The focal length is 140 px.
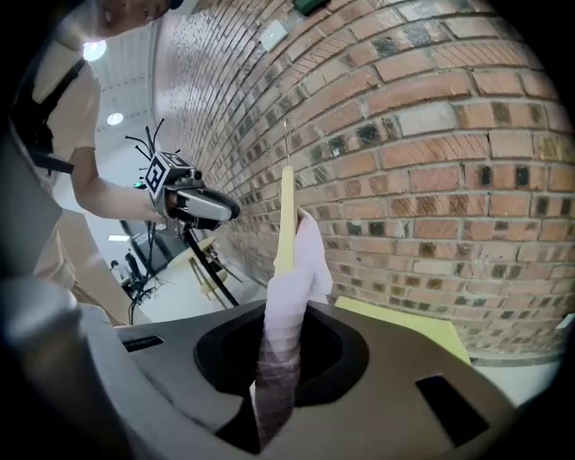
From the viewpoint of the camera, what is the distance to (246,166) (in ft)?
1.760

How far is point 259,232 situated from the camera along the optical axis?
776mm

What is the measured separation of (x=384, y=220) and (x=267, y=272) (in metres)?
0.953

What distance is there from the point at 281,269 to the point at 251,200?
0.612m

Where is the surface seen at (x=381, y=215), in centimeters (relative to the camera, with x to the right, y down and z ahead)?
(22.8, -4.0, 28.3)

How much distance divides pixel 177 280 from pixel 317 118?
412.0 centimetres

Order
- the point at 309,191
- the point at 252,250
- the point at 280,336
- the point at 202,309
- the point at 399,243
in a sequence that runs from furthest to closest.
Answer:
the point at 202,309 > the point at 252,250 > the point at 309,191 > the point at 399,243 > the point at 280,336

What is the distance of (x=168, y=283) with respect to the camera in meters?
2.840

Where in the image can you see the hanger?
(286,221)

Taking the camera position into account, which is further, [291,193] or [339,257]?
[339,257]

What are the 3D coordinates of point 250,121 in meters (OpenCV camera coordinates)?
(-0.128, -0.390, 0.391)

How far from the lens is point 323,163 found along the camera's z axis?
1.044ft

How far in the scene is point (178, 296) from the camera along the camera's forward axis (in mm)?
2118

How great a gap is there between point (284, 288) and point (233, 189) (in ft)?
2.516

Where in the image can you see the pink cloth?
(275,355)

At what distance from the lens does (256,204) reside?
636mm

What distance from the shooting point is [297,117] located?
0.941ft

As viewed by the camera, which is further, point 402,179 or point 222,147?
point 222,147

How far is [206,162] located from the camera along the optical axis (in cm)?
82.3
